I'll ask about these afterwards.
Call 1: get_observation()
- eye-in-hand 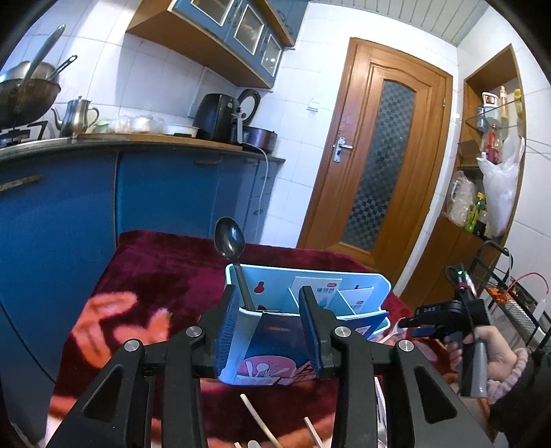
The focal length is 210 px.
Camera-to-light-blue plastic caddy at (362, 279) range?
23.4 cm.
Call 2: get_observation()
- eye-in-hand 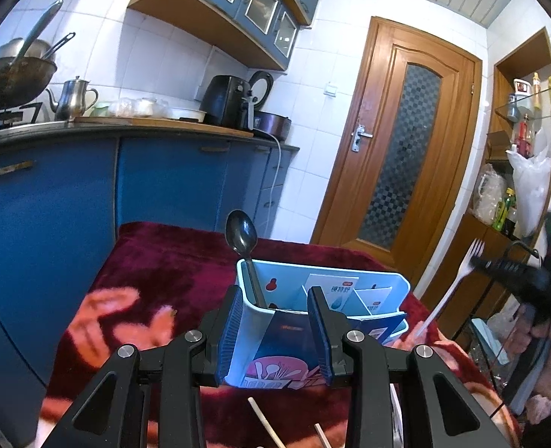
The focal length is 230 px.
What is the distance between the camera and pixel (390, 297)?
24.4 cm.
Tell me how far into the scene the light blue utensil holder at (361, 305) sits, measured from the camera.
21.0 cm.
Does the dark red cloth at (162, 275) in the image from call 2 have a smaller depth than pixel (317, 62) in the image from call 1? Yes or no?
Yes.
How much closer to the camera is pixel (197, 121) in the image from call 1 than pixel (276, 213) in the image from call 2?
67.5 cm.
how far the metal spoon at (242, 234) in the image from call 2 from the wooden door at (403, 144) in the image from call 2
141.8 cm.
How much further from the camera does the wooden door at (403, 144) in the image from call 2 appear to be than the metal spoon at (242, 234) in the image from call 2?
104.0 cm.
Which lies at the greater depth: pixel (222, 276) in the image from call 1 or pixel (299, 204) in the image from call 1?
Pixel (299, 204) in the image from call 1.
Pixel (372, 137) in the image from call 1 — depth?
120.9 cm.
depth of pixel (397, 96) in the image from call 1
105.0 cm.
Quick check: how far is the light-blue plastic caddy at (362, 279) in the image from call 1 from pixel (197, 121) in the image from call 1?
112.2 cm.
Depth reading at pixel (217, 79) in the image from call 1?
113.4 cm.
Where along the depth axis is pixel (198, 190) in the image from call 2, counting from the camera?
73.0 cm.
